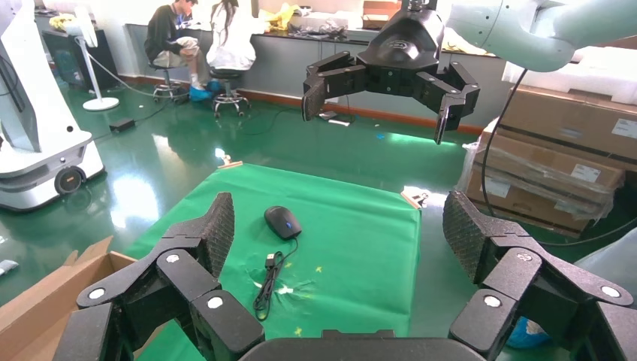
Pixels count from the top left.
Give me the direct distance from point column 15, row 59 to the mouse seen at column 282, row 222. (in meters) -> 2.05
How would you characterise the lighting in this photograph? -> Bright, with reflections on the floor.
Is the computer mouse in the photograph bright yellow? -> No, the mouse is black.
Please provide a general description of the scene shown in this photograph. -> The photograph shows an indoor workspace in which a gripper's dark jaws frame a green cloth bearing a computer mouse and its bundled cable. Another black gripper on a pale robotic arm is visible above, and cardboard boxes stand on the right. In the background, two people are seated on stools near a long counter.
